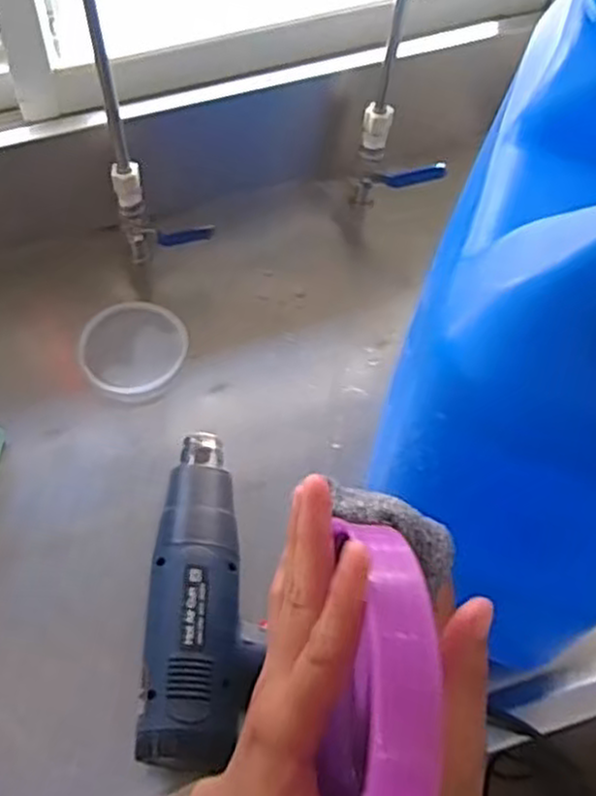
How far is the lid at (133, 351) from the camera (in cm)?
76.0
